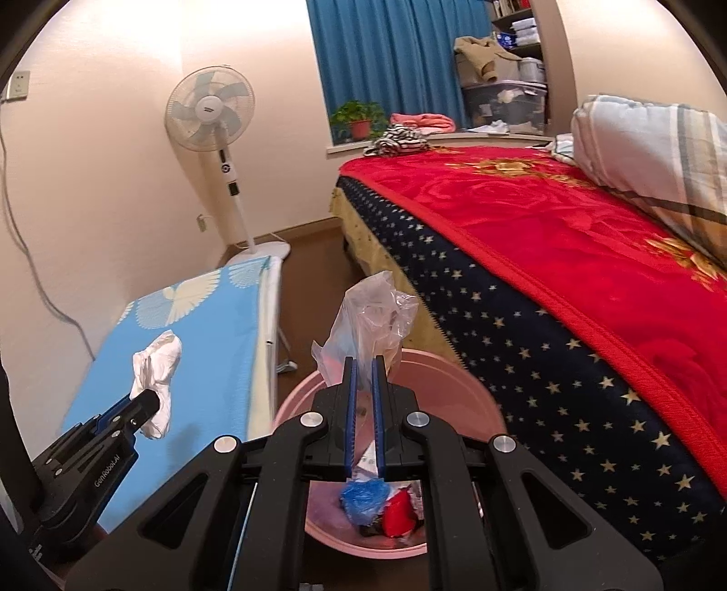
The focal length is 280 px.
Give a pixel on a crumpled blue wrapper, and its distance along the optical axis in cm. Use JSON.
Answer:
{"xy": [364, 496], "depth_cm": 35.9}

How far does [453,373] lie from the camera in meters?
0.32

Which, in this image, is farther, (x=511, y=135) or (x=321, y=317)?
(x=511, y=135)

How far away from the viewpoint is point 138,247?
26.63 inches

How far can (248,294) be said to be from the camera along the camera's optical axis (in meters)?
0.49

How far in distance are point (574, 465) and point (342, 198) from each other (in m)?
1.06

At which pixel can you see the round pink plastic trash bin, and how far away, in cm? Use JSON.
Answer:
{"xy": [460, 386], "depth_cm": 30.9}

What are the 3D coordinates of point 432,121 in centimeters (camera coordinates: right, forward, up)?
(44.1, 149.1, 113.3)

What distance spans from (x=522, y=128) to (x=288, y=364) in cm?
227.1

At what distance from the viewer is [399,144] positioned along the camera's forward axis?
0.88m

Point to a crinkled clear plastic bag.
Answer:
(373,314)

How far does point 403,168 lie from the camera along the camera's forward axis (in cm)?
67.1

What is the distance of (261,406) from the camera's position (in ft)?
0.95

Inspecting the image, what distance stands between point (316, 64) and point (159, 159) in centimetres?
99.3

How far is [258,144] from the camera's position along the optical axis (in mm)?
1313

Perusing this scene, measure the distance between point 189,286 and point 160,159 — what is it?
0.75 meters

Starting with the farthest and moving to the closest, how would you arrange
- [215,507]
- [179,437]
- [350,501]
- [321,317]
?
[321,317] > [350,501] > [179,437] > [215,507]

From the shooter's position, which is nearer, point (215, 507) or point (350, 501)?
point (215, 507)

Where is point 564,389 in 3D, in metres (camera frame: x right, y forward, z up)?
(0.146, 0.157, -0.066)

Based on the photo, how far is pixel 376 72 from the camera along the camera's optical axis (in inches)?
67.20

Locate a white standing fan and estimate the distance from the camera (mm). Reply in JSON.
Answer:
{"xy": [213, 113], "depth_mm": 902}

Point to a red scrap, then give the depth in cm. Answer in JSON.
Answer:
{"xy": [399, 513], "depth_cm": 32.6}
